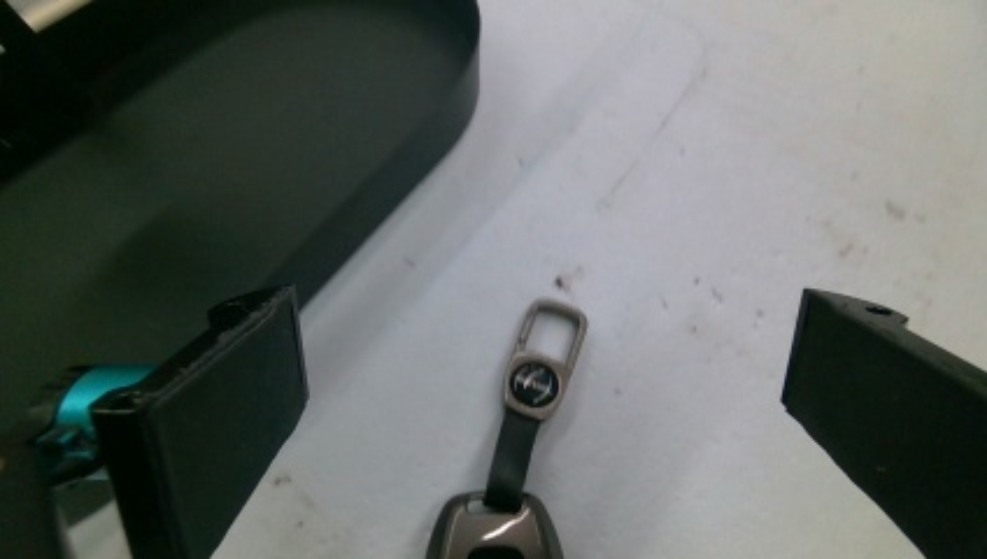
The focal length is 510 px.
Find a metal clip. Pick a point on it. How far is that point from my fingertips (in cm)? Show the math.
Where the fingertips would meet: pixel (536, 312), depth ≈ 11.4 cm
Metal clip: pixel (536, 378), depth ≈ 16.5 cm
Ahead = object depth - fingertip depth = 16.5 - 11.4 = 5.1 cm
Right of the fingertips ≈ 0.4 cm
Down from the fingertips ≈ 2.5 cm
Total distance = √(ahead² + right² + down²) = √(5.1² + 0.4² + 2.5²) = 5.7 cm
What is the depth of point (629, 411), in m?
0.169
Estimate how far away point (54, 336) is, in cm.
17.3
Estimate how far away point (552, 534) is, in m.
0.141
